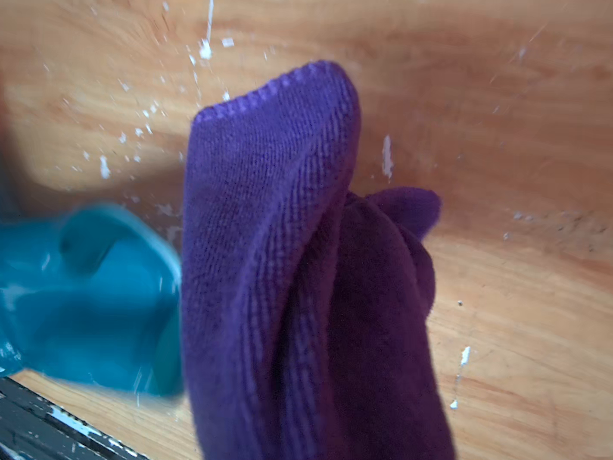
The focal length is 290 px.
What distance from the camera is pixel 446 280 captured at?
0.21m

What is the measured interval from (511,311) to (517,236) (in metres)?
0.05

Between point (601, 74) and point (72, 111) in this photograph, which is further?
point (72, 111)

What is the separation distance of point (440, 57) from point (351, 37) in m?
0.07

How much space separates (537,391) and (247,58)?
0.31 meters

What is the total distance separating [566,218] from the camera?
201 millimetres

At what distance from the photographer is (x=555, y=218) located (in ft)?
0.66

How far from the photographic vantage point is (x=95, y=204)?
0.884 feet

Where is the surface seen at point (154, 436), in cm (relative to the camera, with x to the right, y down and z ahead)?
(-14.1, 17.8, 26.6)

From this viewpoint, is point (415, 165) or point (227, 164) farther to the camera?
point (415, 165)

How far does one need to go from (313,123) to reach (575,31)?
229 millimetres

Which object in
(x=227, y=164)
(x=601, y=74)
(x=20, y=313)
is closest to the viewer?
(x=227, y=164)

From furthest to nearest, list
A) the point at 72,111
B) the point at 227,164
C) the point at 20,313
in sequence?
the point at 72,111, the point at 20,313, the point at 227,164

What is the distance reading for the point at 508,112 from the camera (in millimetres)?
204

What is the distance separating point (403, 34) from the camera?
21.4 cm

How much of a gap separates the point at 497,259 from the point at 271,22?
0.786ft

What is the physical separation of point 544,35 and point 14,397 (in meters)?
0.56

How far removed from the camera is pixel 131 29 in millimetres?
255

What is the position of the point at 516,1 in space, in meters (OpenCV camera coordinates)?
(0.142, -0.144, 0.200)

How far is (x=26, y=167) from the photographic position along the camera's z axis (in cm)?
28.5

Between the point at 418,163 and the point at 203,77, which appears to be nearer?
the point at 418,163

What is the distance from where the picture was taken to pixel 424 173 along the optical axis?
0.21 meters

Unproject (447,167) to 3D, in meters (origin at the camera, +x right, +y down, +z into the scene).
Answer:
(0.099, -0.042, 0.212)
